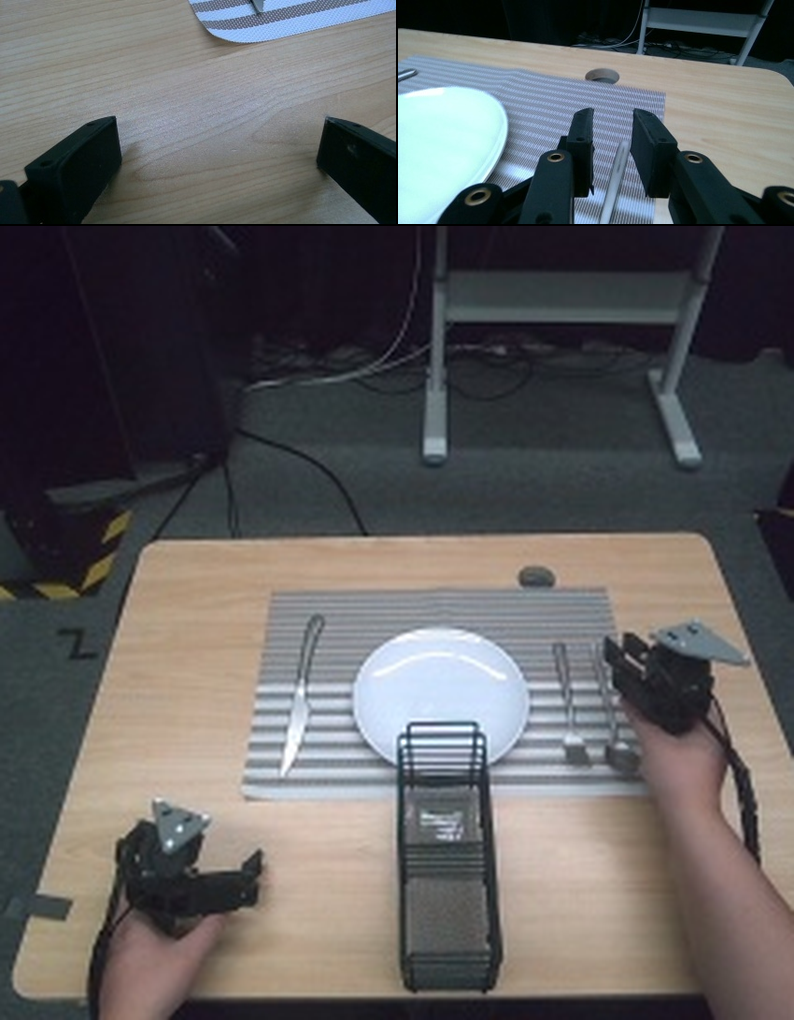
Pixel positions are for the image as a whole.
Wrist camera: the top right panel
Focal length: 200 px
**Question:** What is the true 3D distance from the spot at pixel (458,208) to the counter at pixel (720,107)?
1. 13 cm 2. 26 cm
**Answer:** 2.

**Question:** Work out how far the utensil at pixel (617,179) is from the camera's viewpoint.
1. 50 cm 2. 29 cm 3. 17 cm 4. 10 cm
**Answer:** 3.

**Question:** Give me the direct distance from the striped placemat at pixel (552,102) to the utensil at pixel (617,179).
1. 13 cm 2. 21 cm 3. 8 cm 4. 5 cm
**Answer:** 1.

**Question:** Give the depth of the striped placemat at pixel (552,102) relative to the camera.
1. 25 cm 2. 100 cm 3. 50 cm 4. 13 cm
**Answer:** 1.

**Question:** Depth estimate for the counter at pixel (720,107), please.
1. 47 cm 2. 17 cm 3. 34 cm 4. 24 cm
**Answer:** 4.

**Question:** Taking depth into account, what's the distance between the spot at pixel (500,96) and the spot at pixel (484,62)?
1. 22 cm 2. 12 cm
**Answer:** 2.

**Question:** Distance of the spot at pixel (792,159) relative to the spot at pixel (506,109)?
1. 21 cm 2. 14 cm 3. 10 cm 4. 30 cm
**Answer:** 4.

